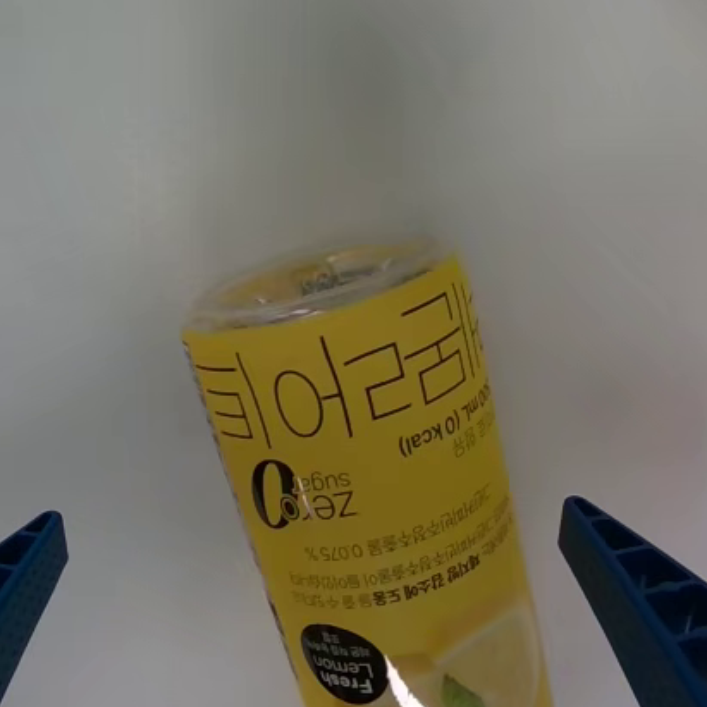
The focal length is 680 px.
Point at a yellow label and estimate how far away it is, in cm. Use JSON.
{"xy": [372, 485], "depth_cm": 12.7}
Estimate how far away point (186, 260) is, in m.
0.173
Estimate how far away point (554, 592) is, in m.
0.221
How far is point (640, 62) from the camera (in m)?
0.187
